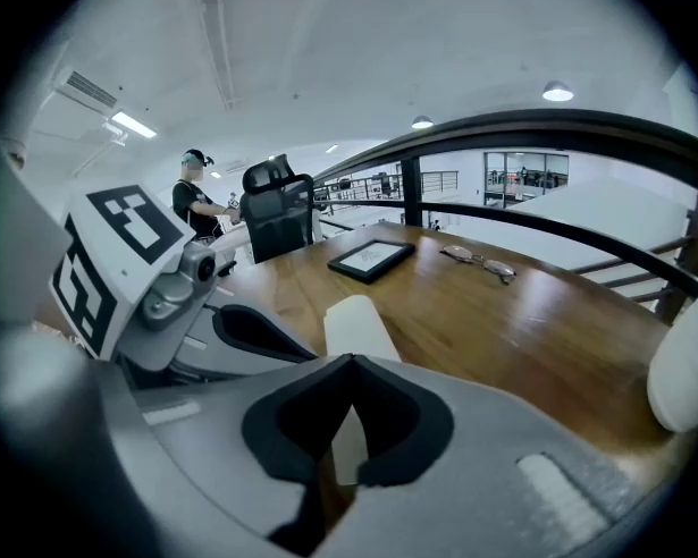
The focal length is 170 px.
Relative to the camera, pixel (x=250, y=309) sits at a depth of 128 mm.
Measured from the camera, pixel (x=459, y=273) is 241 mm away.
Between pixel (x=415, y=320) and pixel (x=464, y=375), the lens is nearest to pixel (x=464, y=375).
